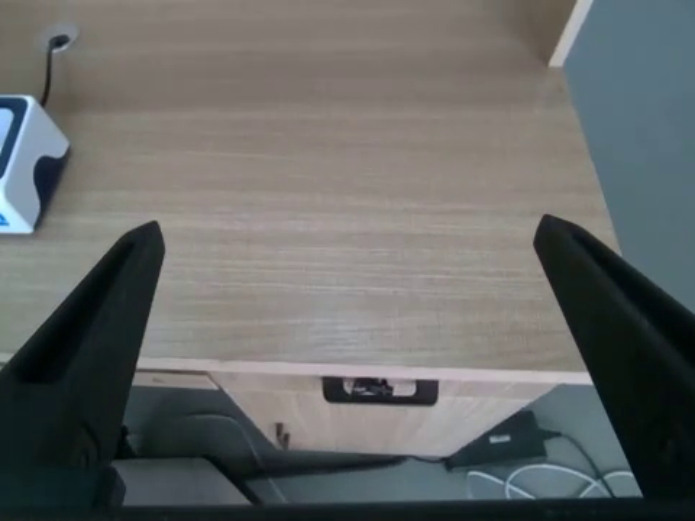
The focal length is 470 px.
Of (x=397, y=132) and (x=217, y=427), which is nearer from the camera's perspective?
(x=397, y=132)

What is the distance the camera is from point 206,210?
0.411 meters

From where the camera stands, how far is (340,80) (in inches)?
19.61

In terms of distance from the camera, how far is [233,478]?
925 millimetres

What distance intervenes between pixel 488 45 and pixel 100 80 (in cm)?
42.7

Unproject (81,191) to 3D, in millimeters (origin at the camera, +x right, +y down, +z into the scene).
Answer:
(-249, -65, 422)

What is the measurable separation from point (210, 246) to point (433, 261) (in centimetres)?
18.5

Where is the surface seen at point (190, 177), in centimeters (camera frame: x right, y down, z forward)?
(-14.7, -7.8, 43.1)

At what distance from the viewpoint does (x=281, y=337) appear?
13.86 inches

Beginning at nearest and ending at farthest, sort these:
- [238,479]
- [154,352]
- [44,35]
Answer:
1. [154,352]
2. [44,35]
3. [238,479]

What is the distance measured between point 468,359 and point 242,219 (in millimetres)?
216

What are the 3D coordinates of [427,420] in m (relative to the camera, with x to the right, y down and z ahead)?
(0.096, 0.195, 0.584)

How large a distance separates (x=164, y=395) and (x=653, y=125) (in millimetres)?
1417

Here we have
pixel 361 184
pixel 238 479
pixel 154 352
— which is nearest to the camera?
pixel 154 352

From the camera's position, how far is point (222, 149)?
1.472 feet

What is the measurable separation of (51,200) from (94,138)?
0.081 metres

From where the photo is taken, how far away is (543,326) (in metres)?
0.365

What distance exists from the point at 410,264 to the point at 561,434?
80.9 cm

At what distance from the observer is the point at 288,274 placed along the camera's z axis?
37.9 cm

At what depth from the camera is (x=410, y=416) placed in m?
0.559

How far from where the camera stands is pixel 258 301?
1.204ft

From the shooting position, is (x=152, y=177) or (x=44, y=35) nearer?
(x=152, y=177)

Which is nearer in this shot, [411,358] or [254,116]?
[411,358]
